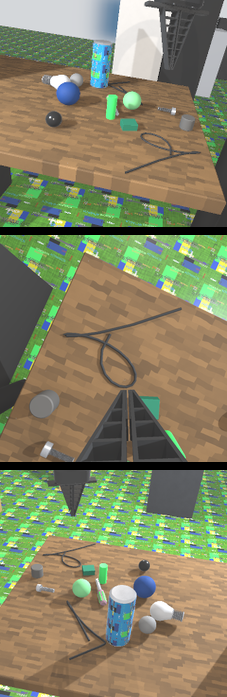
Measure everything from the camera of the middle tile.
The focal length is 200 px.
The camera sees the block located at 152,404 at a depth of 0.263 meters.
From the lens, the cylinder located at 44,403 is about 0.253 meters away.
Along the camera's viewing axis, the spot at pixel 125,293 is 0.274 meters out.
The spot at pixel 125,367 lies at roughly 0.278 meters from the camera.
